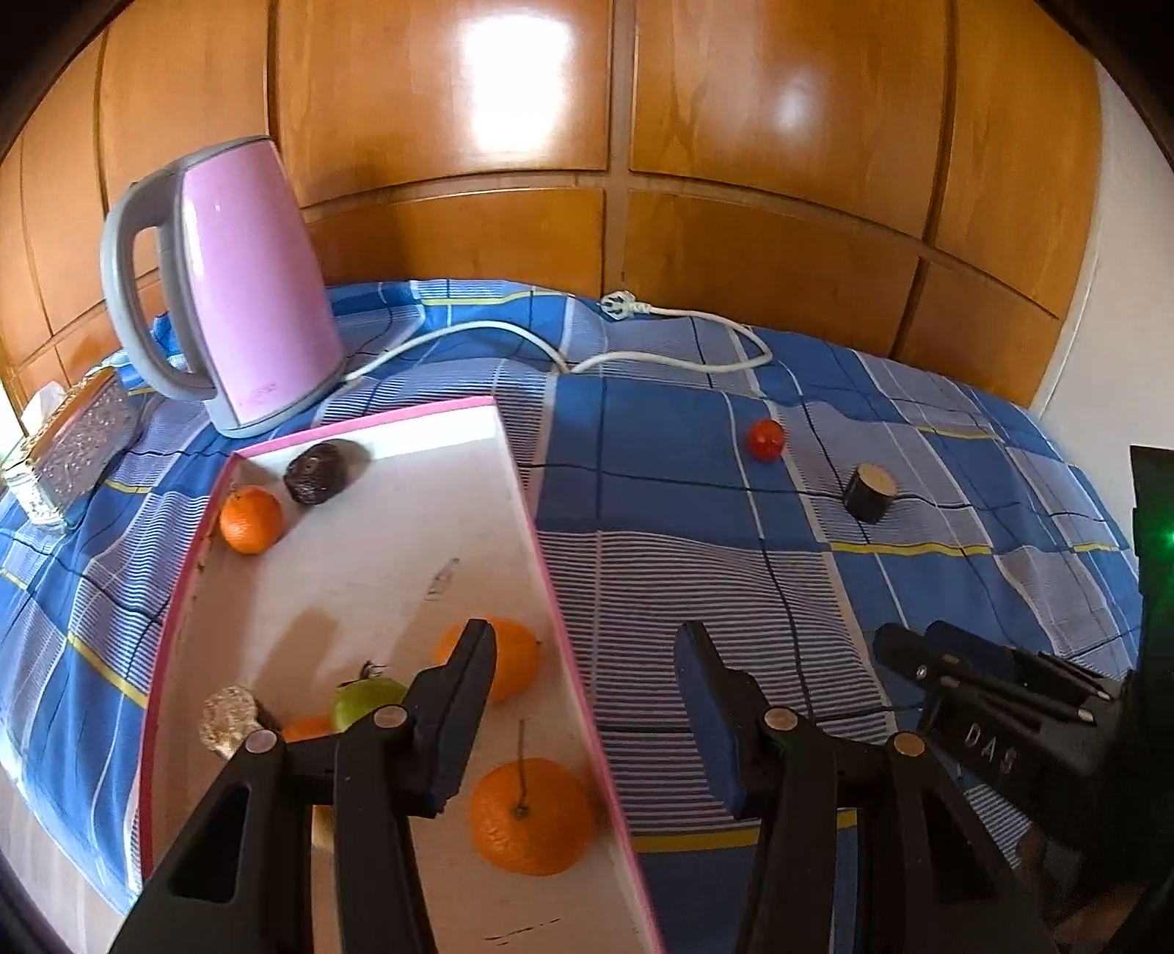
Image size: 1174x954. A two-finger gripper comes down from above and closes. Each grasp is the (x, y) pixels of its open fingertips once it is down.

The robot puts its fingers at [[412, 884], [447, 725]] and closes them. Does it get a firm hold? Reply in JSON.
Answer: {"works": false, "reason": "misses"}

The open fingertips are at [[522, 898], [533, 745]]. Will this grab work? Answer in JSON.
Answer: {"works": true}

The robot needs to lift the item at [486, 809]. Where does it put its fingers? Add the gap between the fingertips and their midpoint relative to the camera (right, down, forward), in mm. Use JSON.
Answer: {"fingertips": [[522, 901], [546, 743]], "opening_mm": 60, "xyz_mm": [-16, 104, 124]}

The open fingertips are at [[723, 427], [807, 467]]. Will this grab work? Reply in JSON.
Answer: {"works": true}

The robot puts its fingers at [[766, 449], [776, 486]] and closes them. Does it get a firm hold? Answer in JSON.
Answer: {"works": false, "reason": "finger_hits_object"}

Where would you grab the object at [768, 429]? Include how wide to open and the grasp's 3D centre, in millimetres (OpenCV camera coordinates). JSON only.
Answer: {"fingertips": [[733, 443], [791, 454]], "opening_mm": 44, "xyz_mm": [124, -43, 293]}

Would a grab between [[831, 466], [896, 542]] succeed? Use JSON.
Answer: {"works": true}

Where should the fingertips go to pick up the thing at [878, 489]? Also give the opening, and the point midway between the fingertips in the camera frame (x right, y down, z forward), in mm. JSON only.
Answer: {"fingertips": [[833, 479], [897, 522]], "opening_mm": 55, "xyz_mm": [189, -7, 260]}

